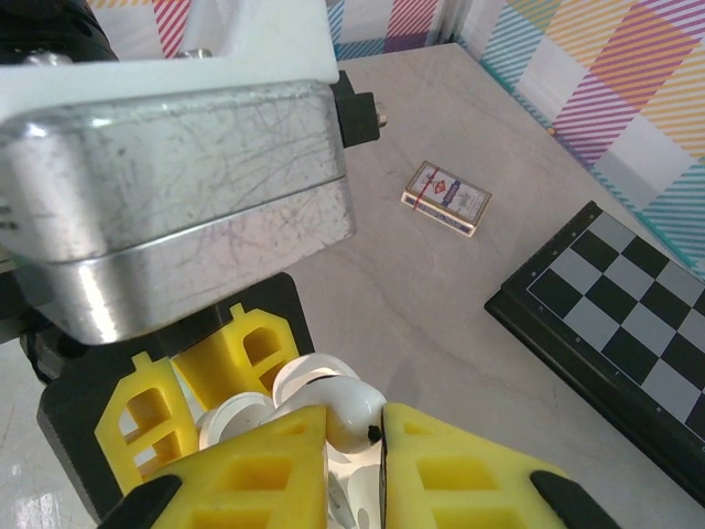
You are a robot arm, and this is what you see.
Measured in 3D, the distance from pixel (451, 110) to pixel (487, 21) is 0.203 m.
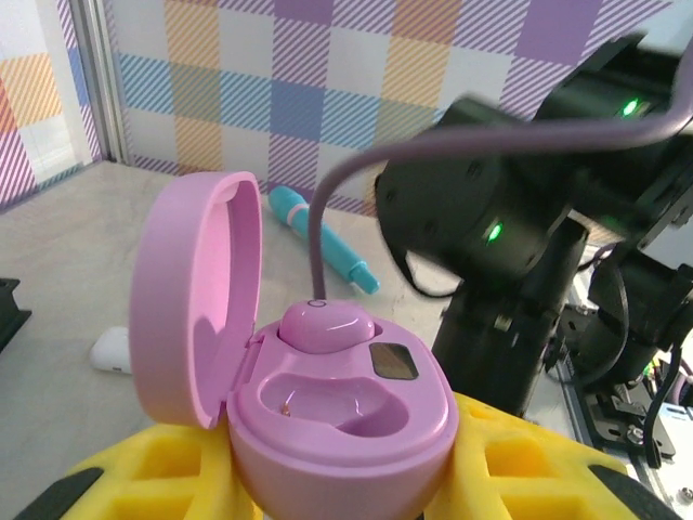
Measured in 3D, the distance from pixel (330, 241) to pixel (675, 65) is 0.396 m.
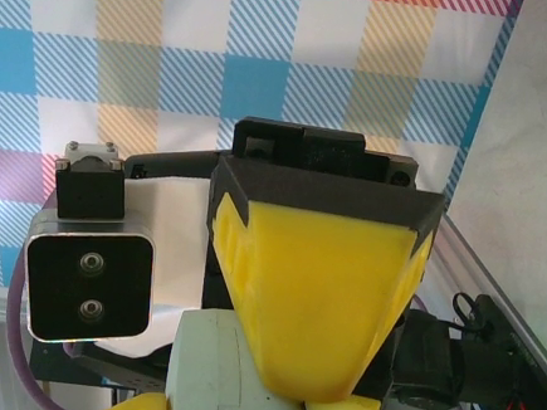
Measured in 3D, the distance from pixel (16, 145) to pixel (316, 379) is 0.753 m.
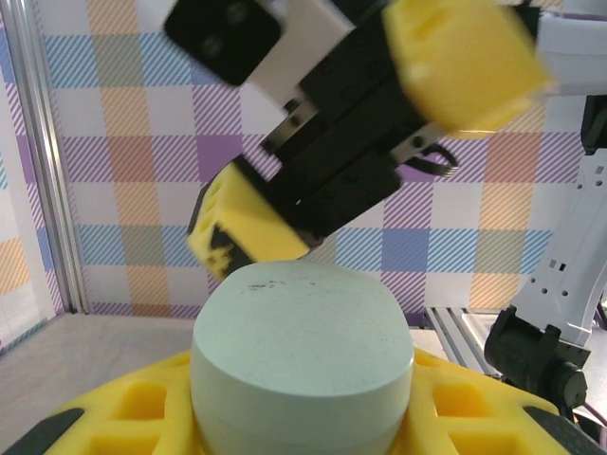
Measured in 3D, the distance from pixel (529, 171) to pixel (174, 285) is 0.720 m.
